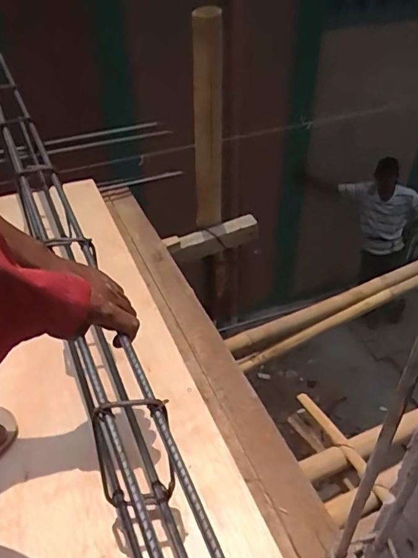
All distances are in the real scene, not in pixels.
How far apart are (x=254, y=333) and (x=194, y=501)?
3.585 feet

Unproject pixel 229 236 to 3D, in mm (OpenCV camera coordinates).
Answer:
(49, -102, 1154)

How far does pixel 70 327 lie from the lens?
48.9 cm

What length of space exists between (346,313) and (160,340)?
1041 mm

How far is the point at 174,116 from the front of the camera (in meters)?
1.08

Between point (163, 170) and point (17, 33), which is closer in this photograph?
point (163, 170)

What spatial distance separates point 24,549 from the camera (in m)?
0.49

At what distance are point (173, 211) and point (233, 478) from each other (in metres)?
0.80

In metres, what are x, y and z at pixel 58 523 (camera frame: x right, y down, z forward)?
(-0.164, 0.267, 0.513)

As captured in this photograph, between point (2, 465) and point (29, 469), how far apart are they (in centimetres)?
3.3

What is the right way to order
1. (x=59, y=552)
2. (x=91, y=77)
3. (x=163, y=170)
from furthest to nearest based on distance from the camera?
1. (x=91, y=77)
2. (x=163, y=170)
3. (x=59, y=552)

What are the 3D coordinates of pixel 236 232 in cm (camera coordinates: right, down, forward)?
(6.5, -11.1, 113.8)

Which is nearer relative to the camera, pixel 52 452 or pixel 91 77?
pixel 52 452

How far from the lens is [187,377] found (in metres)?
0.66

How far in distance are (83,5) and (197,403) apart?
1.25 metres

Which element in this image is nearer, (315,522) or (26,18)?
(315,522)

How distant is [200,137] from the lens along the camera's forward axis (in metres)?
1.07

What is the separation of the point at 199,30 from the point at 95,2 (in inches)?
23.33

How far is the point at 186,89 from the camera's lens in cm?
102.0

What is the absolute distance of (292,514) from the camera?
573 mm

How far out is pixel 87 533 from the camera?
1.653 ft

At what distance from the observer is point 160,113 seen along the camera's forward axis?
1136mm

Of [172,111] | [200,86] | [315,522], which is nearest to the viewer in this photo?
[315,522]
